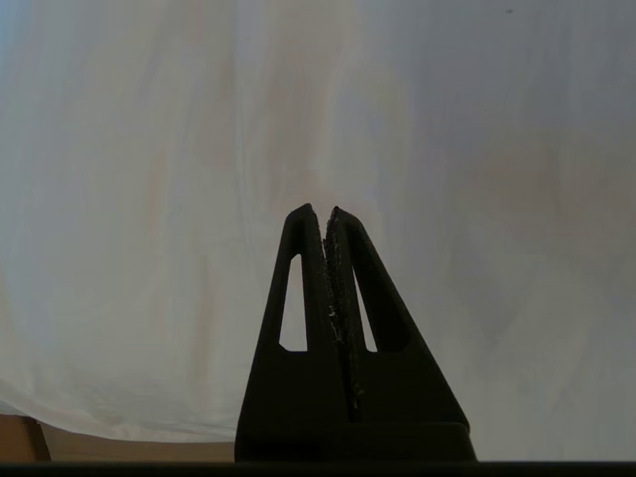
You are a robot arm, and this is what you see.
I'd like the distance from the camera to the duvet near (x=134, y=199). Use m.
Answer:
0.233
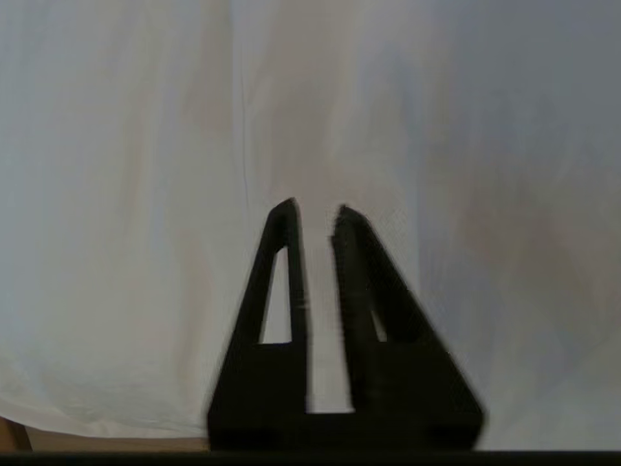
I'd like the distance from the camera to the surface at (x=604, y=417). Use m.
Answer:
0.146
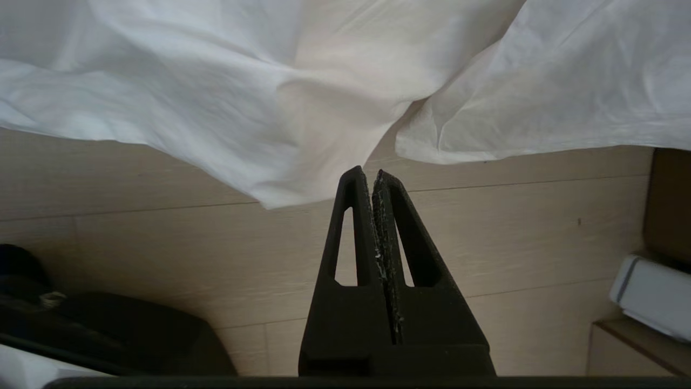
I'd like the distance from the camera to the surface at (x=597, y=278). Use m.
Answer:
0.700
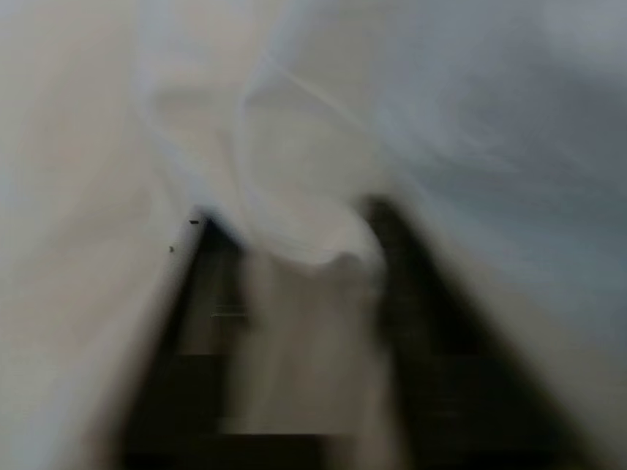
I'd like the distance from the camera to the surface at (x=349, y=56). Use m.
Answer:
0.129
